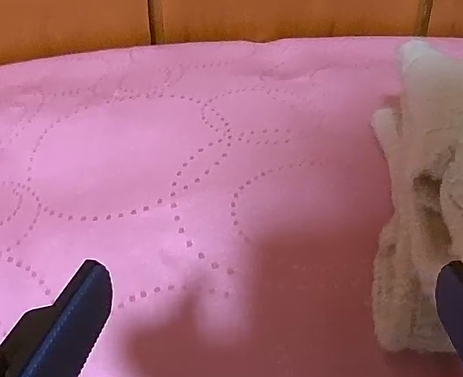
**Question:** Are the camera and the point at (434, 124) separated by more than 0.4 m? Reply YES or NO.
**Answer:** NO

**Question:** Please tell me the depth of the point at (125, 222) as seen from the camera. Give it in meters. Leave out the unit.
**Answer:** 0.268

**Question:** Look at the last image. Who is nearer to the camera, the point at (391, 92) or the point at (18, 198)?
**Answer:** point at (18, 198)

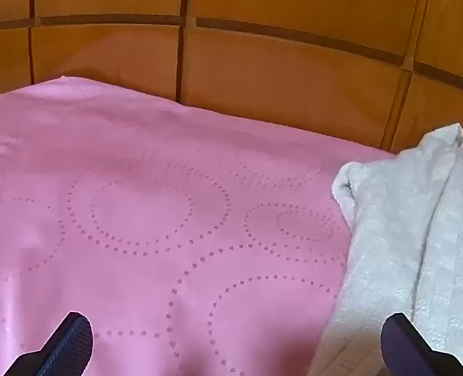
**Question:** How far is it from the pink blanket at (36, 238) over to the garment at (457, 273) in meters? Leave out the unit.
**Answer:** 0.346

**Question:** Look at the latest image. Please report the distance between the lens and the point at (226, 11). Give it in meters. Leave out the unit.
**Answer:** 0.569

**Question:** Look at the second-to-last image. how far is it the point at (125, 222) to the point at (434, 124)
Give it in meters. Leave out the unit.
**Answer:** 0.192

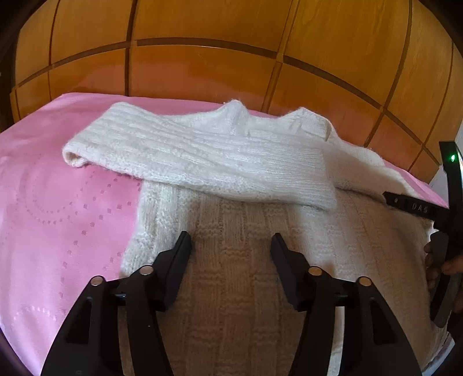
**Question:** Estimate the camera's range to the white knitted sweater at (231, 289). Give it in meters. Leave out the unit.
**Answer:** 0.095

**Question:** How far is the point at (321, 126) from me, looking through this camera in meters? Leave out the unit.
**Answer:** 0.293

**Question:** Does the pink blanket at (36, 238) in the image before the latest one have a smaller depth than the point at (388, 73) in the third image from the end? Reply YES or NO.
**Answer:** YES

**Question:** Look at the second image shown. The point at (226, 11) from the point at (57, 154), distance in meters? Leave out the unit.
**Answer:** 0.372

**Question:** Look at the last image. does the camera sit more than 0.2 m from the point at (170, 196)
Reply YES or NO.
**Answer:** NO

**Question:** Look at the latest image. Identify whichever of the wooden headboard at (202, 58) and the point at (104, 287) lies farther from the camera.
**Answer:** wooden headboard at (202, 58)

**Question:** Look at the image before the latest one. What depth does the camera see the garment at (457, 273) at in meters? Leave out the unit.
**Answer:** 0.220

